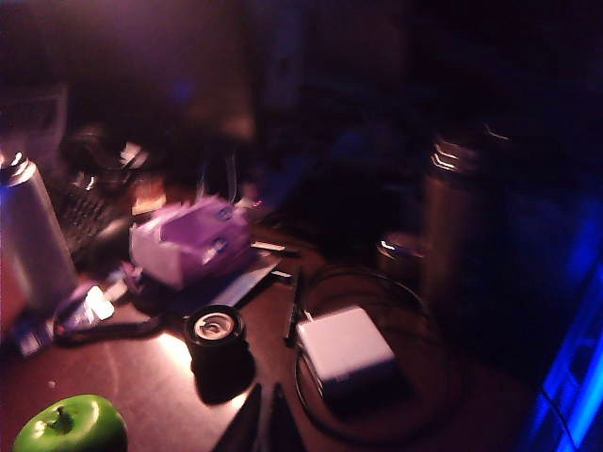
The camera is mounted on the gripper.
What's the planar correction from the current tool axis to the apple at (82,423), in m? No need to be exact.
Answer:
It's 0.16 meters left and 0.22 meters down in the gripper's frame.
